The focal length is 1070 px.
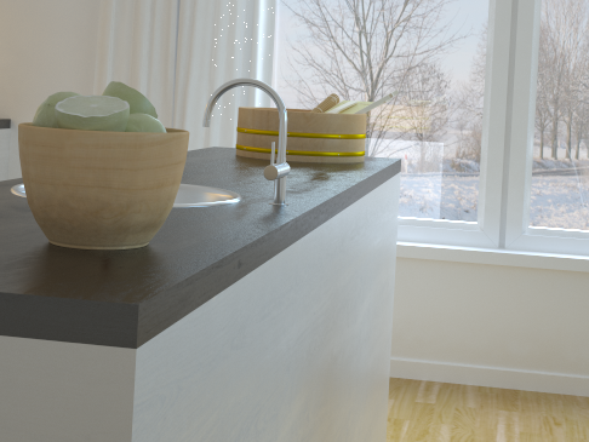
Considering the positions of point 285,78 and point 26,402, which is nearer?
point 26,402

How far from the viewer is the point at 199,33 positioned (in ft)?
14.3

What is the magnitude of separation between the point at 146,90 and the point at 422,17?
1.19m

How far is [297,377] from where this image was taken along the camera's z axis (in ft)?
5.94

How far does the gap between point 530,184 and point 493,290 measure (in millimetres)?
449

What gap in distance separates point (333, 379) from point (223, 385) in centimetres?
93

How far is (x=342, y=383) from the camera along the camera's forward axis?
235 centimetres

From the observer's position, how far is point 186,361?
3.78ft

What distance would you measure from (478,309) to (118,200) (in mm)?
3275

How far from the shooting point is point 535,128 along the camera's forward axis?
4.32 meters

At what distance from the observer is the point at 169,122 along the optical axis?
4.44 m

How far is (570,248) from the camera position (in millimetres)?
4316

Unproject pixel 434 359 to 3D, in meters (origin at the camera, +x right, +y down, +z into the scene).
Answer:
(0.57, 0.55, 4.41)

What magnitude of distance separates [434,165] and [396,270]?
46 cm

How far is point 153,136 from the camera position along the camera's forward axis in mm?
1242

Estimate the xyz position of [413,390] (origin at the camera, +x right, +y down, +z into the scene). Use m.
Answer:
(0.47, 0.65, 4.27)

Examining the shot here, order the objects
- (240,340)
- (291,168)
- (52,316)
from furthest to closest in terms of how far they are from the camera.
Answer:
(291,168), (240,340), (52,316)

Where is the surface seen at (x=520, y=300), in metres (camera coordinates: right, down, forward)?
(0.90, 0.32, 4.32)

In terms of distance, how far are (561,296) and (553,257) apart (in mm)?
172

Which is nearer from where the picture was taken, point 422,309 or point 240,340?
point 240,340

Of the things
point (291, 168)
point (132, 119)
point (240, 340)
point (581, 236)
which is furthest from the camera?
point (581, 236)

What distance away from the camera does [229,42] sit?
433 centimetres

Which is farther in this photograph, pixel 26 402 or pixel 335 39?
pixel 335 39
